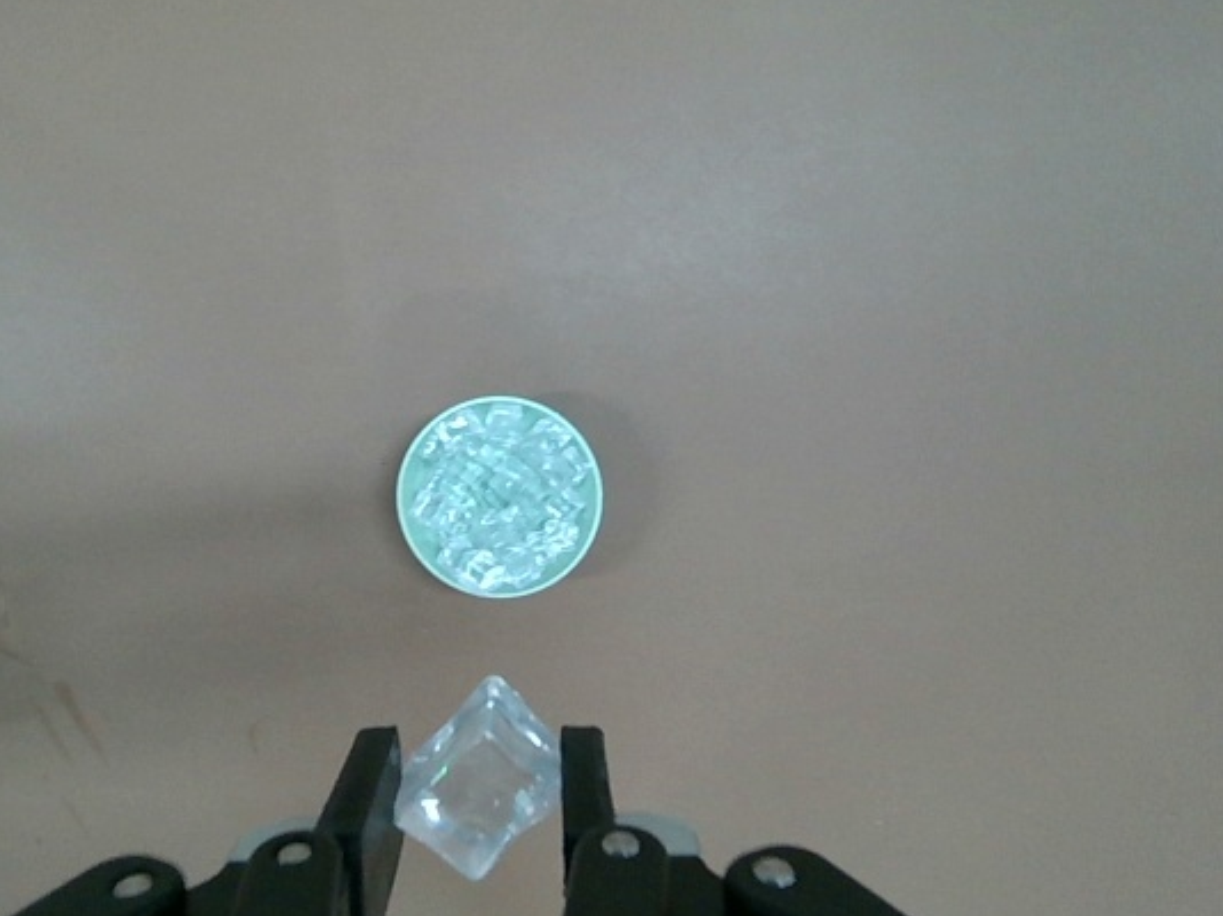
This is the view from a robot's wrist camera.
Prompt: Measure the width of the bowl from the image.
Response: 13.7 cm.

